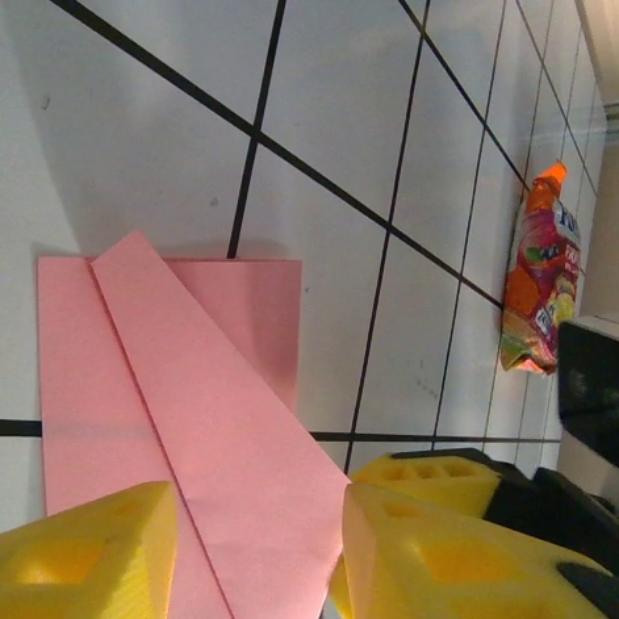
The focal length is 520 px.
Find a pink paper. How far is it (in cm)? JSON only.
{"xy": [259, 485], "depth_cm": 14.8}
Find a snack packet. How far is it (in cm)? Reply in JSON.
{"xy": [539, 295], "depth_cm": 37.4}
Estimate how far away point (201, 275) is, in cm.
15.6
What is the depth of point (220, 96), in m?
0.159
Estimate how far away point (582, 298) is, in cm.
66.2
